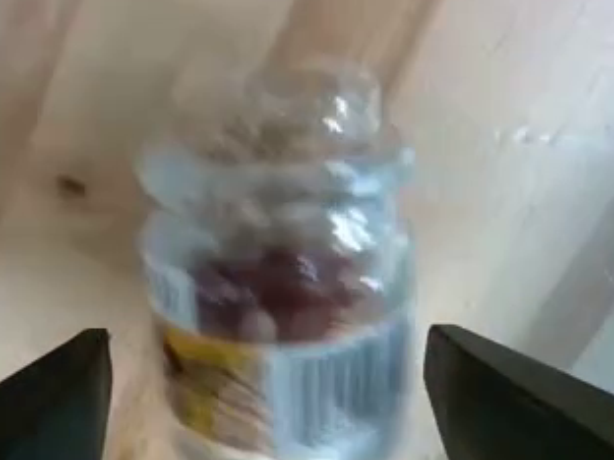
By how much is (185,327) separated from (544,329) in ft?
0.304

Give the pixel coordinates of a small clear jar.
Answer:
(274,315)

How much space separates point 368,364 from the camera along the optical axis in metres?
0.102

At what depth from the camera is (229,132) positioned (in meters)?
0.104

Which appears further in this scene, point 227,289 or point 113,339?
point 113,339

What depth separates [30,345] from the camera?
0.383 feet

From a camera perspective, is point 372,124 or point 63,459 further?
point 372,124

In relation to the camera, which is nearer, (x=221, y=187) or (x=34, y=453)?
(x=34, y=453)

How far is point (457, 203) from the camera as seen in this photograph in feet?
0.437

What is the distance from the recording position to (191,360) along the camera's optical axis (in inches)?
3.80

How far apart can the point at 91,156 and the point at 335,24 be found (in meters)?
0.048

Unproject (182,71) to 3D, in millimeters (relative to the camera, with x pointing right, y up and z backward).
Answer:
(-21, 27, -107)

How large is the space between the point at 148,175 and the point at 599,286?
105 millimetres

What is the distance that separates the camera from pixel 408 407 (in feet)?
0.495

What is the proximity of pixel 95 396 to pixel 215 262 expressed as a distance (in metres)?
0.026

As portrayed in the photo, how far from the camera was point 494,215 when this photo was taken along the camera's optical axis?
13.7 centimetres

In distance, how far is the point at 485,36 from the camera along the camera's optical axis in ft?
0.398

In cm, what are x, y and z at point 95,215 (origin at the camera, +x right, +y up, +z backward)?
(-3.8, 0.3, -11.1)
